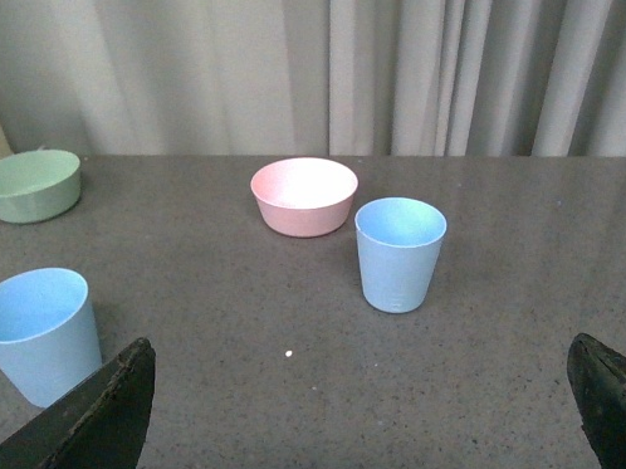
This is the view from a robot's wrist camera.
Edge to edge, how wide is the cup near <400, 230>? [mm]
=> It's about 65 millimeters across.
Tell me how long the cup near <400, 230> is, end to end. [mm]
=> About 103 millimeters, I think.
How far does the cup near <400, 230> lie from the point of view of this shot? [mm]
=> Estimated at 462 millimeters.
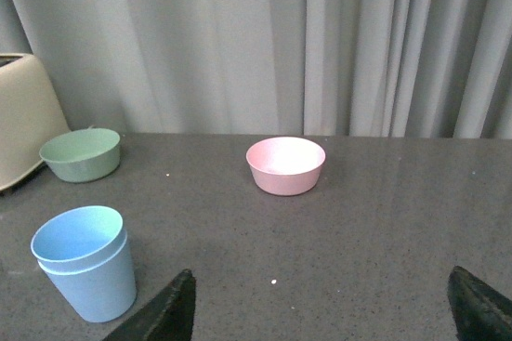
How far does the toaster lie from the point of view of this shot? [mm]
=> Estimated at 595 millimeters.
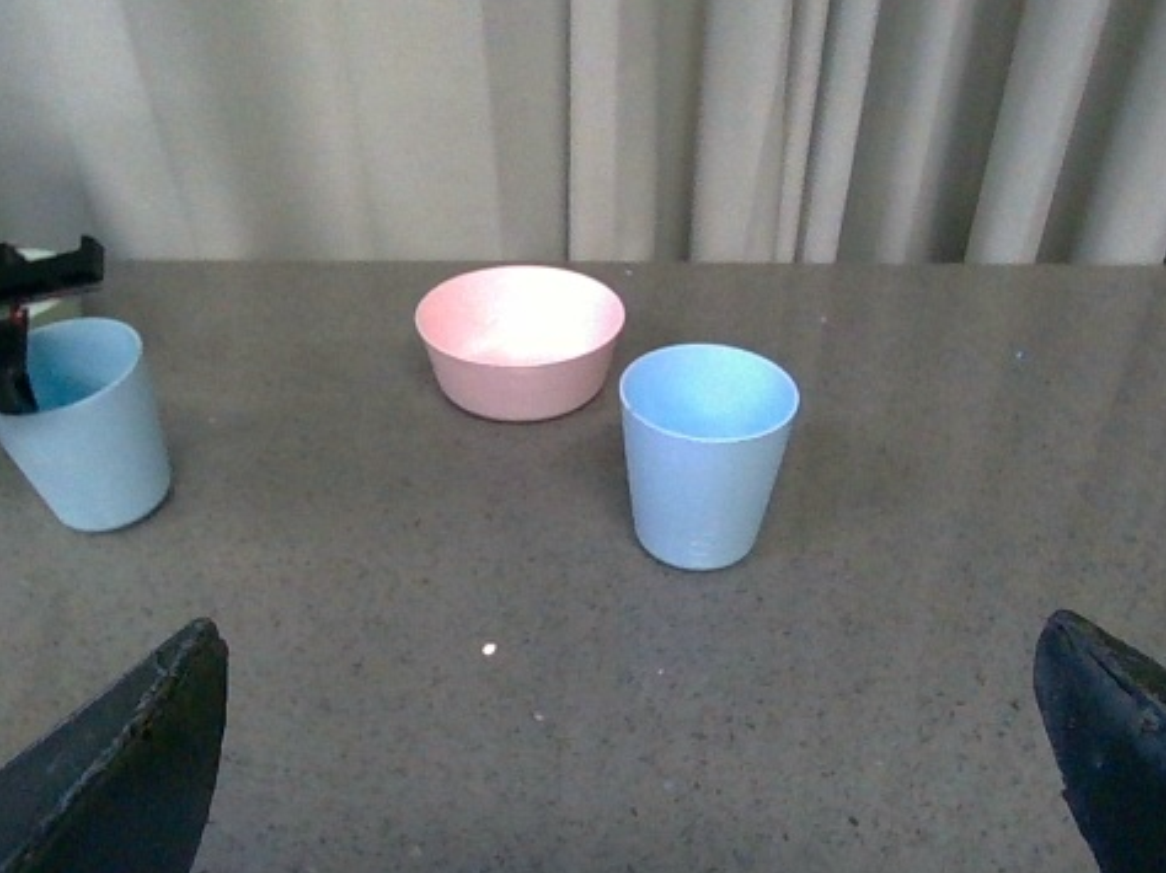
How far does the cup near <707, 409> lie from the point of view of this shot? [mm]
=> Estimated at 463 millimeters.
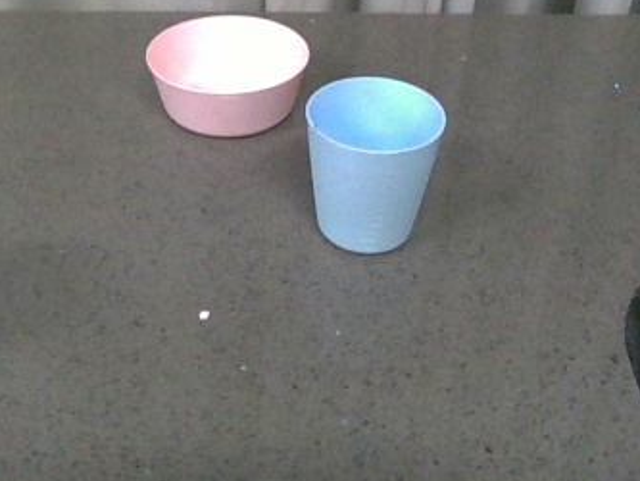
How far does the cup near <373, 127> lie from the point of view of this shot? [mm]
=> Estimated at 463 millimeters.
